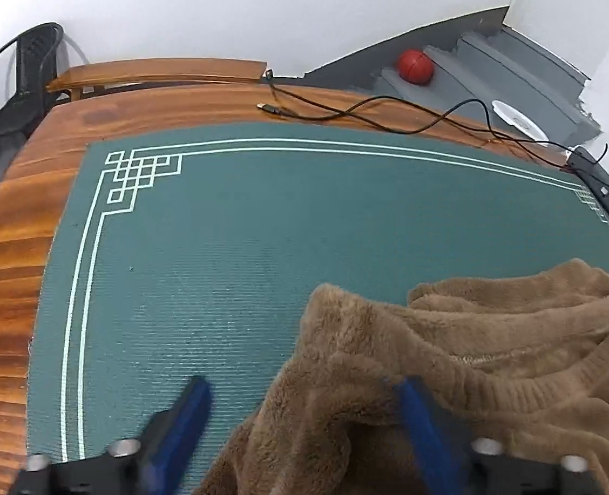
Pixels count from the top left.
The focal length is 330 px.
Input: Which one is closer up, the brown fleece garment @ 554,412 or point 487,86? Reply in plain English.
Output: The brown fleece garment @ 554,412, it seems.
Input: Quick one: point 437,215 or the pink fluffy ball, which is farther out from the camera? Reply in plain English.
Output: I don't see the pink fluffy ball anywhere in the frame.
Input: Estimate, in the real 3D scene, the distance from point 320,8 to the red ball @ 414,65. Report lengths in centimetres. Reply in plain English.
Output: 60.2cm
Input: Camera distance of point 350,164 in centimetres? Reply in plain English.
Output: The depth is 30.5cm.
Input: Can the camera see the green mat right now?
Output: yes
